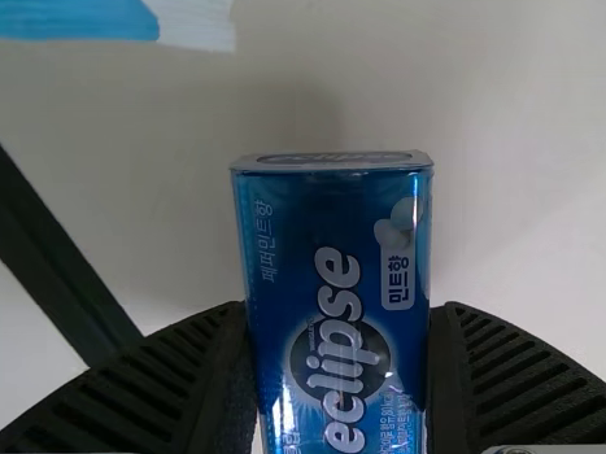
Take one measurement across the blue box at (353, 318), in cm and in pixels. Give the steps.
Actual span ≈ 3.6 cm
Endpoints: (250, 322), (427, 316)
Span in the image = √((427 - 250)² + (322 - 316)²) = 177 px
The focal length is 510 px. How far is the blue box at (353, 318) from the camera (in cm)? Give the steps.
Distance from the camera = focal length · actual span / span in the image = 510 · 3.6 / 177 = 10.4 cm
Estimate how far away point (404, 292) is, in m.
0.101
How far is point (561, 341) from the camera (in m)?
0.164
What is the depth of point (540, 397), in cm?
8.2
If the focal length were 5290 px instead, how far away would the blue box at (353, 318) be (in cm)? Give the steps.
Distance from the camera = focal length · actual span / span in the image = 5290 · 3.6 / 177 = 107.6 cm
